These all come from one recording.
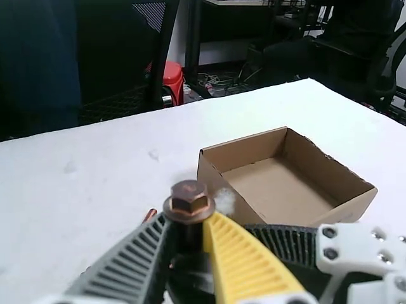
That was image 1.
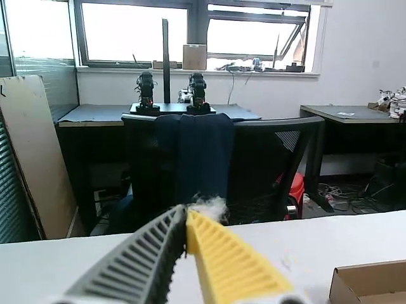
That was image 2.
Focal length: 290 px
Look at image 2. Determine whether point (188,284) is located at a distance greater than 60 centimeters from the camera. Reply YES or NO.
NO
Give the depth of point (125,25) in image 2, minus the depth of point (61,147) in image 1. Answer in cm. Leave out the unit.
133
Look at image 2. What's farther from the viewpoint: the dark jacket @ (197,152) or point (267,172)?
point (267,172)
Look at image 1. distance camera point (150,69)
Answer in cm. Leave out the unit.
68
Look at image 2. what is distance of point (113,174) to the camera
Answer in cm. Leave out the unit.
152
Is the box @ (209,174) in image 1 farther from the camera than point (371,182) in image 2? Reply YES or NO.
NO
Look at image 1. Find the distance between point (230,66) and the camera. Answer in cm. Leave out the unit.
207
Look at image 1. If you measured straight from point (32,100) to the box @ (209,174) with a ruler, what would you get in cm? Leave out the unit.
30
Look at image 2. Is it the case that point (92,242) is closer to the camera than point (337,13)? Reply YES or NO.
YES
